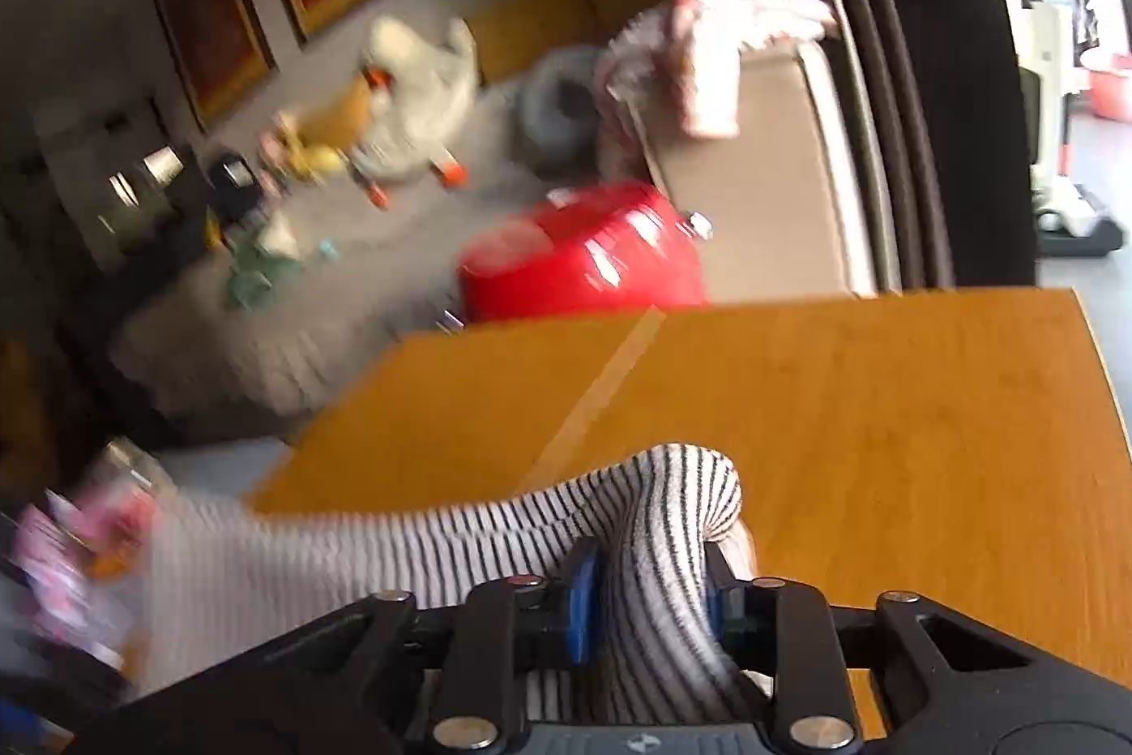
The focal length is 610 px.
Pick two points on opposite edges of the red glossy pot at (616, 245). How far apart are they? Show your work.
True span ~ 24.6 cm
Opposite edges: (459, 258), (697, 241)
Apparent span = sqrt((697 - 459)**2 + (258 - 241)**2) = 239 px
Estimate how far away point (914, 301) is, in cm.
31.4
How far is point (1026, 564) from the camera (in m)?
0.17
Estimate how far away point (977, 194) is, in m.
1.01
